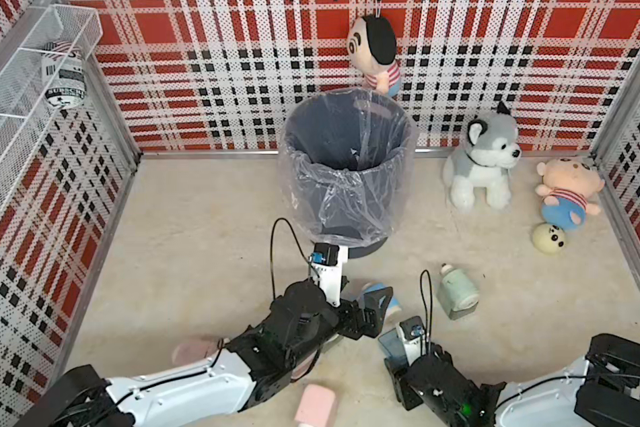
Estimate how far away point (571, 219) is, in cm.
102.7
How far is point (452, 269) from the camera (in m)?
0.932
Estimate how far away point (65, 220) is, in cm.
100.0
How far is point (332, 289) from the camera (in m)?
0.735
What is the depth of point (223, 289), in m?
1.011
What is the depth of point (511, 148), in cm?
100.6
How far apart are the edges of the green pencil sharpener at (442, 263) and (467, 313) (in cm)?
10.1
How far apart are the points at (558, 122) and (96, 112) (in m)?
1.097
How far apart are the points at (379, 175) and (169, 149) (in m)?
0.701
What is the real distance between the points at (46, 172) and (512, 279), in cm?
94.5
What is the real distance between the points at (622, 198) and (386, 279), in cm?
64.0
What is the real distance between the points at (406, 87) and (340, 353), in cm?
61.5
